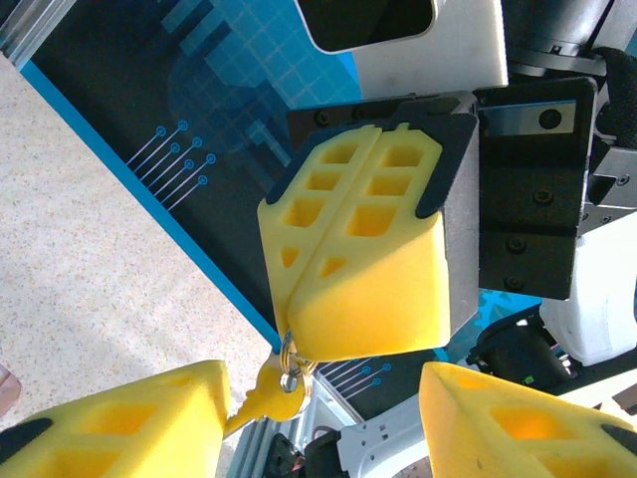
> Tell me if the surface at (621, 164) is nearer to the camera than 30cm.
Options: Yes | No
Yes
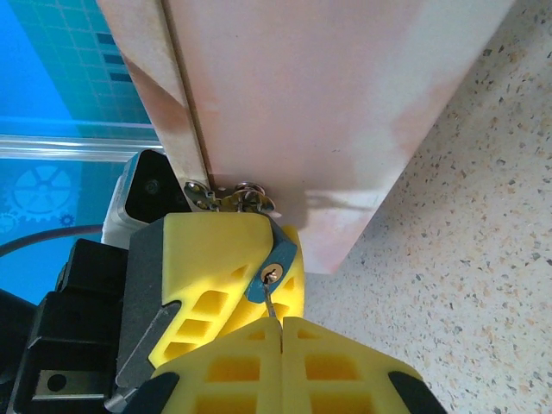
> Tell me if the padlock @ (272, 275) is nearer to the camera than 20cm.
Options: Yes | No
Yes
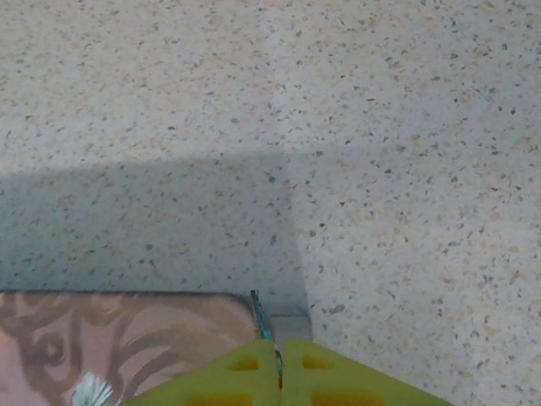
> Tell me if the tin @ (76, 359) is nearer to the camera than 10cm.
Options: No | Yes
No
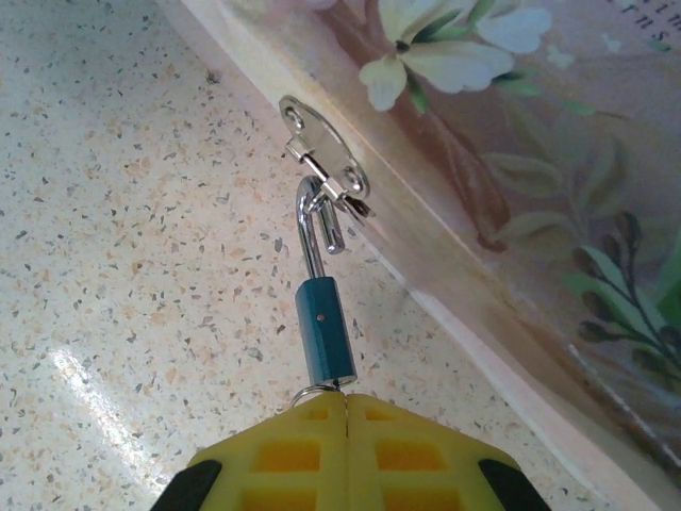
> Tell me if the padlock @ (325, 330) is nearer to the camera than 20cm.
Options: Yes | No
Yes
